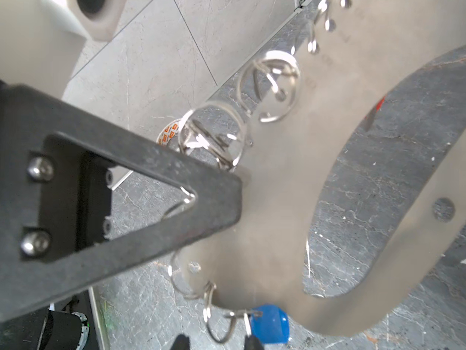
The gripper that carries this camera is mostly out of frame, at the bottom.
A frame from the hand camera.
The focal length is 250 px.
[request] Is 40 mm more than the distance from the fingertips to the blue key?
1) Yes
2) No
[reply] 1
